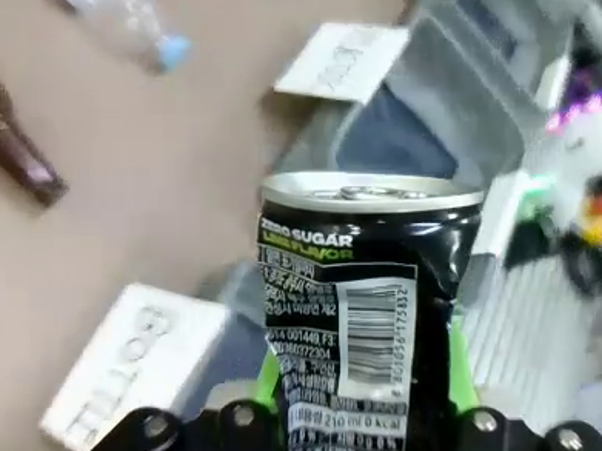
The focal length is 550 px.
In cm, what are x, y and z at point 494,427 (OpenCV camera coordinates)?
(3.9, 4.1, 10.3)

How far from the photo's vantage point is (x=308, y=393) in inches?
4.89

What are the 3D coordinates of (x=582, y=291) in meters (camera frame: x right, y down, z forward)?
(0.587, 0.137, 1.053)

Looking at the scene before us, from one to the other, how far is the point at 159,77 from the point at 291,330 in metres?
0.469

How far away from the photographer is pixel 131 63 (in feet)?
1.721

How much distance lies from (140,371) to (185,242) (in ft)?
0.528

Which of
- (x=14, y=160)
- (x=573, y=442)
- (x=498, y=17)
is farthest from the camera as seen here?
(x=498, y=17)

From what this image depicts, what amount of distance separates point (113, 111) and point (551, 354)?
83.8cm

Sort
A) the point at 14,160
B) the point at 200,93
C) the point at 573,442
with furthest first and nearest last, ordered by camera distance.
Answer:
the point at 200,93 → the point at 14,160 → the point at 573,442

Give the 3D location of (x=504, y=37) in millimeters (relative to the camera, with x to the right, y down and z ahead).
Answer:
(348, -328, 882)

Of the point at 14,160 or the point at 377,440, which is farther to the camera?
the point at 14,160

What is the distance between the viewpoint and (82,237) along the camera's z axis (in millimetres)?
435

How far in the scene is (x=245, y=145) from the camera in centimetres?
56.0

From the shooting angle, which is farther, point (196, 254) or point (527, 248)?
point (527, 248)

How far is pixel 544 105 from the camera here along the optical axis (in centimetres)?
70.8

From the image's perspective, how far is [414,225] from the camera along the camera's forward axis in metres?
0.113

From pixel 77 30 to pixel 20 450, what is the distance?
0.389 meters

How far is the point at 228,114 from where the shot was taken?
0.563m

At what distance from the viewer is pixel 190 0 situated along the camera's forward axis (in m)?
0.597

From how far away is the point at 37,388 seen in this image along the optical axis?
14.70 inches

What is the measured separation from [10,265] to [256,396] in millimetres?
352

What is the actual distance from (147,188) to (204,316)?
175mm
